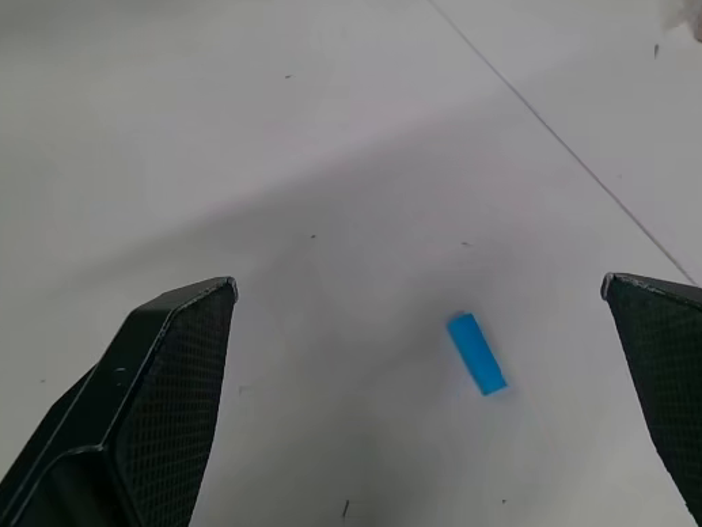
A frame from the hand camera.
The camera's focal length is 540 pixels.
Could you check if the point at (454,404) is closer to the camera than 20 inches? Write 1 for yes and 0 for no.
1
Could you check if the point at (374,336) is closer to the camera than 5 inches? Write 1 for yes and 0 for no.
0
Could you check if the point at (154,309) is closer to the camera than 6 inches? Write 1 for yes and 0 for no.
1
Could you check if the point at (523,433) is closer to the camera than 10 inches? Write 1 for yes and 0 for no.
1
